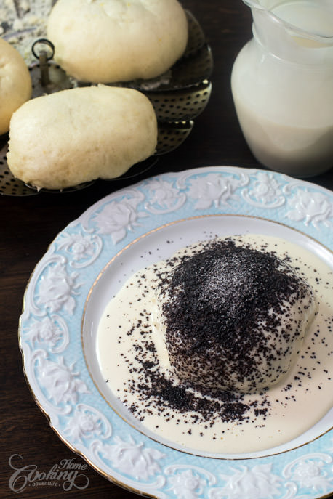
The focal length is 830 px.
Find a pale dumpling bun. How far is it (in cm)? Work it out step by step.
Pixel: (80, 136)
Endpoints: (7, 155), (155, 118)
Apparent size = sqrt((155 - 7)^2 + (155 - 118)^2) = 153 px
Real size ≈ 10.3 cm
Distance from the camera = focal length * real size / apparent size = 830 * 10.3 / 153 = 55.9 cm
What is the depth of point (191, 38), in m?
0.662
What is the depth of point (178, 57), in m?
0.640
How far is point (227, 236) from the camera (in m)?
0.572
